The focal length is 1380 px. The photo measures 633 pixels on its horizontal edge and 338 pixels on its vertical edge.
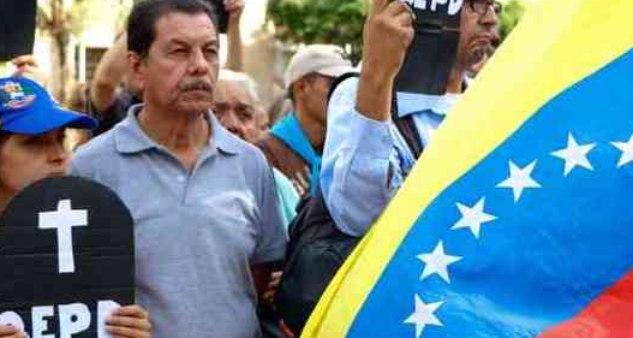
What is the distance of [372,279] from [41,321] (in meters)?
0.74

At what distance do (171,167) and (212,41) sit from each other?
0.36m

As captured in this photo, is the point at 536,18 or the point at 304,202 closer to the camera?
the point at 536,18

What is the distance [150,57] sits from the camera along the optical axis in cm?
356

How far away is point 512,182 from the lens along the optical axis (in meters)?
3.03

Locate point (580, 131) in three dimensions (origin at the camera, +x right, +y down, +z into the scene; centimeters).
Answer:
(58, -8, 302)

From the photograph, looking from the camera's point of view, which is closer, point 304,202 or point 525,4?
point 304,202

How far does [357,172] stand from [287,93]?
10.7ft

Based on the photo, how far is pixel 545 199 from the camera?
298 cm

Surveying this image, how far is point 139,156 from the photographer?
137 inches

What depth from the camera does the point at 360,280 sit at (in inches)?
124

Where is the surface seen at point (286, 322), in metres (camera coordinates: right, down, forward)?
(-0.08, 0.40, 3.56)

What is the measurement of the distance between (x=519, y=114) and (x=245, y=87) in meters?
2.61

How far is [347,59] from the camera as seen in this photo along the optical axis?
6371mm

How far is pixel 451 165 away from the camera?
10.2ft

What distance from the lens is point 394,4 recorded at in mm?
3290

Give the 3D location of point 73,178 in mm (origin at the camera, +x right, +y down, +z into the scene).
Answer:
(-536, 21, 3046)

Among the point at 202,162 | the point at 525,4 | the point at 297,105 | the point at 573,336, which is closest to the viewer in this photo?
the point at 573,336

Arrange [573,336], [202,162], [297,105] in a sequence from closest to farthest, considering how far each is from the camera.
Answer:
1. [573,336]
2. [202,162]
3. [297,105]

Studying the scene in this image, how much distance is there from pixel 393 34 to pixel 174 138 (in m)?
0.67

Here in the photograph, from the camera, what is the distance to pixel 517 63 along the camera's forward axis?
3232 millimetres

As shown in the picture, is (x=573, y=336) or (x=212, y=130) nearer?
(x=573, y=336)

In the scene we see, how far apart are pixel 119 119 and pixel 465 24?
1.93 m
